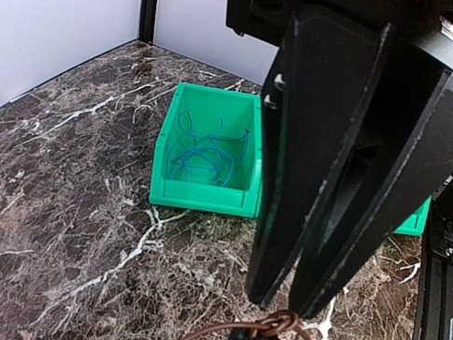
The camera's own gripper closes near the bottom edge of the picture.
Lateral offset direction of the green bin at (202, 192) relative to the TCP: left or right?
=> Left
How far must you still advance to be level with the green bin (inches)? Roughly is fine.
=> About 10 inches
Fingertips: closer than 1 inch to the tight knot?
=> Yes
